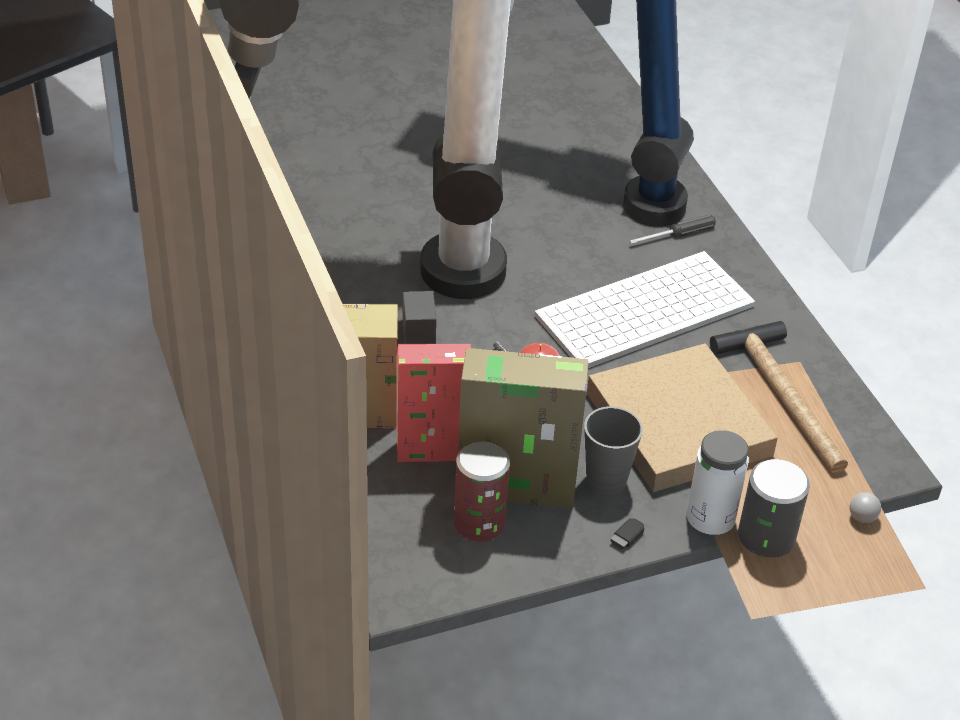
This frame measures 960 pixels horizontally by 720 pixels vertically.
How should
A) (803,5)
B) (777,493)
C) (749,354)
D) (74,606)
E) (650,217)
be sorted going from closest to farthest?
(777,493) → (749,354) → (650,217) → (74,606) → (803,5)

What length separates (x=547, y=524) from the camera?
2125 millimetres

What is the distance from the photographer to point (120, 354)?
338.2cm

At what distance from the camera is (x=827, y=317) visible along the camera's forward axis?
3553 mm

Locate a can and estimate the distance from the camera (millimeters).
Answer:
[773, 508], 2033 millimeters

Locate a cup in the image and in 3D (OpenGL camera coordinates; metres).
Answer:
(610, 448), at (0.164, -0.111, -2.089)

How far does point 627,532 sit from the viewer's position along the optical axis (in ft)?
6.901

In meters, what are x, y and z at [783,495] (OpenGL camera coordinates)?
(0.371, -0.166, -2.028)

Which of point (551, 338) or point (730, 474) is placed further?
point (551, 338)

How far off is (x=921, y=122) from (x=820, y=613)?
1.616m

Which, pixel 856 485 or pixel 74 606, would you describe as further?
pixel 74 606

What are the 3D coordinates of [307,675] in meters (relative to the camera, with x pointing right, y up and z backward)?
(-0.247, -0.453, -2.380)

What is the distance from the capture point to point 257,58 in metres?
2.156

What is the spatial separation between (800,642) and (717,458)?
99.6 centimetres

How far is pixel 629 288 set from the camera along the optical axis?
244.6 cm

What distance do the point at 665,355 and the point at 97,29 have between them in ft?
5.471

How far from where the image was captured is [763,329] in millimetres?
2377

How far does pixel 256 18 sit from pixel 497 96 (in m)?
0.356

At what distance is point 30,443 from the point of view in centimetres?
319.1
